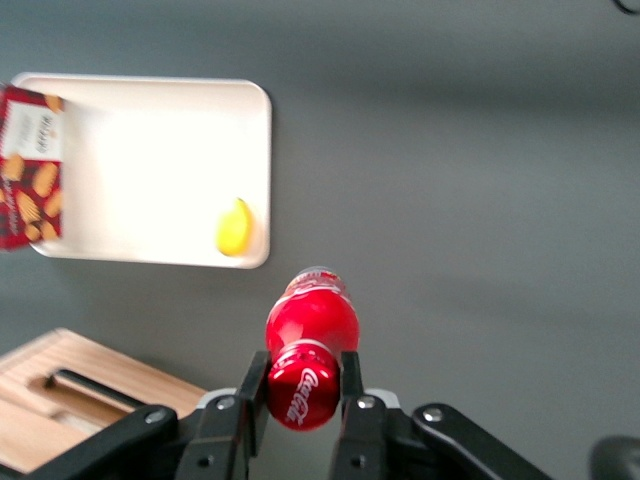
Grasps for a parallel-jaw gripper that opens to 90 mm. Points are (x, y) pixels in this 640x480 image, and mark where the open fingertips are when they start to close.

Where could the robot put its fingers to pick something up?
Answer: [[215, 222], [260, 229]]

